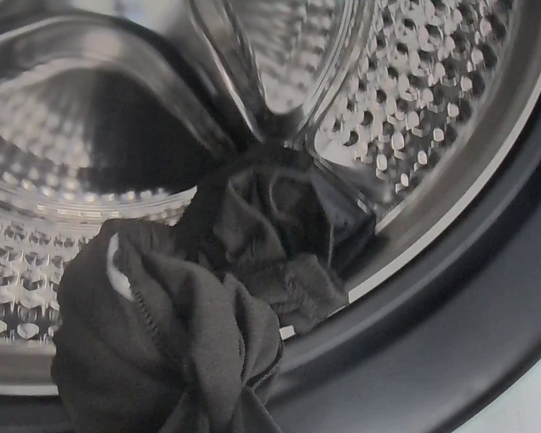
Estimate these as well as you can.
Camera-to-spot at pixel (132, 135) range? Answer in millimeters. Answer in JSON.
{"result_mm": 234}
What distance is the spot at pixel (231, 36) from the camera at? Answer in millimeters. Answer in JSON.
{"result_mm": 208}
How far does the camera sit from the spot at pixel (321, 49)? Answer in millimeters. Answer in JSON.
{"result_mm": 285}
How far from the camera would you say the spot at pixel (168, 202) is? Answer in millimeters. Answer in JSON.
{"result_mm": 303}
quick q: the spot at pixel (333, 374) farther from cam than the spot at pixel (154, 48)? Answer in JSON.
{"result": false}
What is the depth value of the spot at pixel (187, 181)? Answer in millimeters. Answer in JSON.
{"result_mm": 308}
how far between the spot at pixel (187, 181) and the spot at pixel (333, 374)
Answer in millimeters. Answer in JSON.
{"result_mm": 270}
